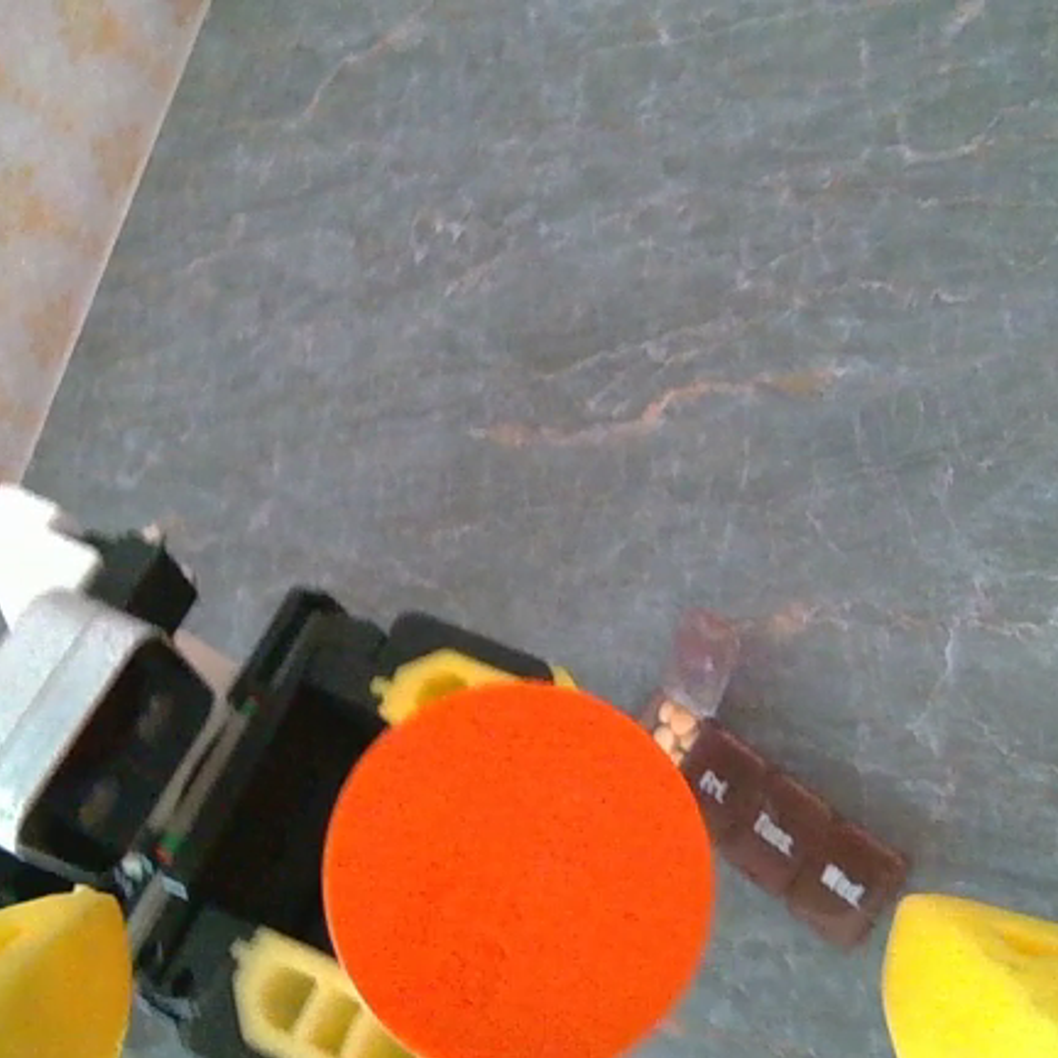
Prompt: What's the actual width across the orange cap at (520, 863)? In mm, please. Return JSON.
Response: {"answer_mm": 49}

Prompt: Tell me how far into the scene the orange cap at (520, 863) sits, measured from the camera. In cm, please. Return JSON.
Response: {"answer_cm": 12}

